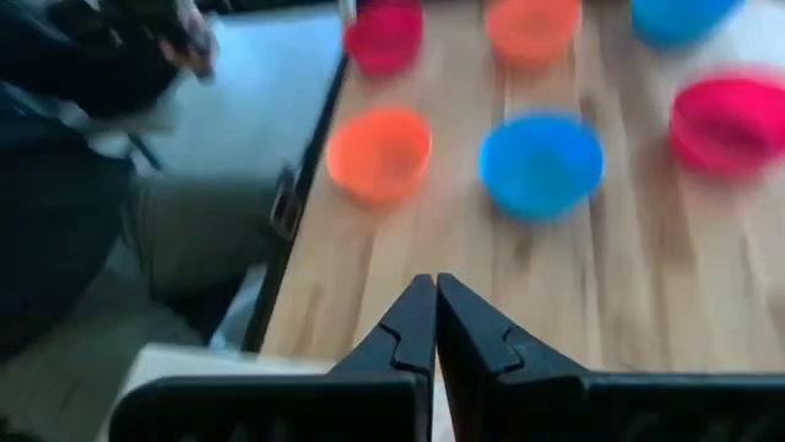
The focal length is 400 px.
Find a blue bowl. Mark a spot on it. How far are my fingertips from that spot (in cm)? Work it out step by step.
Where the fingertips would meet: pixel (438, 290), depth ≈ 10.9 cm
Blue bowl: pixel (541, 152), depth ≈ 44.2 cm
Forward = object depth - fingertip depth = 44.2 - 10.9 = 33.3 cm
Right of the fingertips ≈ 14.7 cm
Down from the fingertips ≈ -9.6 cm
Total distance = sqrt(forward^2 + right^2 + down^2) = sqrt(33.3^2 + 14.7^2 + (-9.6)^2) = 37.6 cm
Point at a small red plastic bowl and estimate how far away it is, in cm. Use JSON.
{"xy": [729, 108], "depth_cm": 42.1}
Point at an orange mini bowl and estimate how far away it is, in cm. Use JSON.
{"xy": [380, 143], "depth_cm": 48.7}
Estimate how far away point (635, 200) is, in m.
0.40
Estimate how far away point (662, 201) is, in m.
0.40
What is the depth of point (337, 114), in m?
0.55
